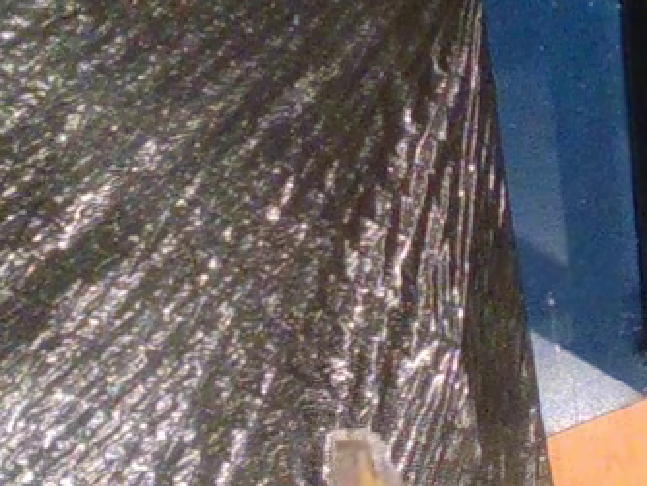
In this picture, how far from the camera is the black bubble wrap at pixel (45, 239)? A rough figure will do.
The black bubble wrap at pixel (45, 239) lies at roughly 27 centimetres from the camera.
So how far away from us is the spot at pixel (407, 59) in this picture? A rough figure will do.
The camera sees the spot at pixel (407, 59) at a depth of 31 centimetres.
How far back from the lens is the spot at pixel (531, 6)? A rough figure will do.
Along the camera's viewing axis, the spot at pixel (531, 6) is 38 centimetres out.
